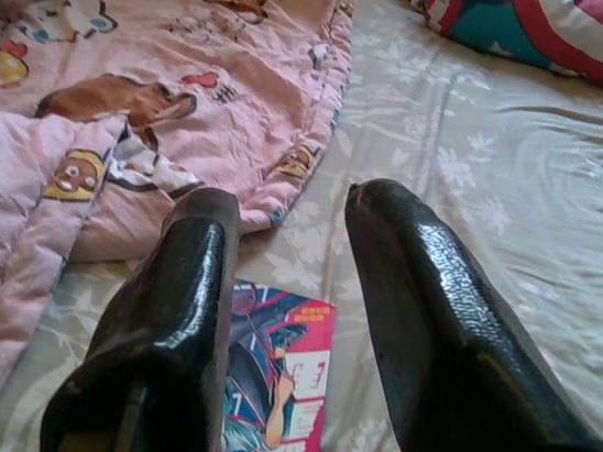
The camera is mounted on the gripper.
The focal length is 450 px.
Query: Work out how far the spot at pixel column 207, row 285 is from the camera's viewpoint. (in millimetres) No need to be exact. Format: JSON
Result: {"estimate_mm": 63}
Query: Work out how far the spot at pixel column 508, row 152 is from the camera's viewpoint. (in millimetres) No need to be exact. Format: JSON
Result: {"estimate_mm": 723}
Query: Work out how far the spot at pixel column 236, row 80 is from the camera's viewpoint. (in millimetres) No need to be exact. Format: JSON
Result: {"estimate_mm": 695}
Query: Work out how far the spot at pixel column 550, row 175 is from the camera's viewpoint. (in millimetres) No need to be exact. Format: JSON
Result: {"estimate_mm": 697}
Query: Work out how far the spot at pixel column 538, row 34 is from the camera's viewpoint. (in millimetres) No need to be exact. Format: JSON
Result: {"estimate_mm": 906}
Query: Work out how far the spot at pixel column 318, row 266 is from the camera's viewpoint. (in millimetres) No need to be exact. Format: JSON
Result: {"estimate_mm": 486}
